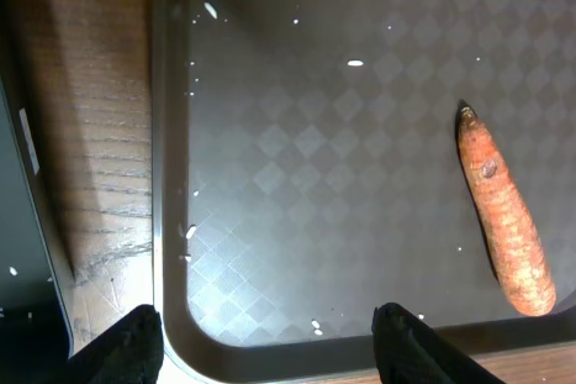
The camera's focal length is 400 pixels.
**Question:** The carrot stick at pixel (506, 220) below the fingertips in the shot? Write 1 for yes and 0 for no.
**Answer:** 0

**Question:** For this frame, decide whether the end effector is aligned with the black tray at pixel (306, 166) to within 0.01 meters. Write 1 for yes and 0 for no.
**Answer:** 0

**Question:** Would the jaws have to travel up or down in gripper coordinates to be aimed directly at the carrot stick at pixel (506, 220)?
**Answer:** Down

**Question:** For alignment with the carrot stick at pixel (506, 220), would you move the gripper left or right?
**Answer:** Right

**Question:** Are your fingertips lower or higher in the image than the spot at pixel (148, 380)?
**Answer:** Higher

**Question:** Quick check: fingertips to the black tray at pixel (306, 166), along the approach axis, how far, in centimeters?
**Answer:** 10.5 centimeters

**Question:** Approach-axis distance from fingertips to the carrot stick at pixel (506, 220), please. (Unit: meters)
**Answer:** 0.106 meters

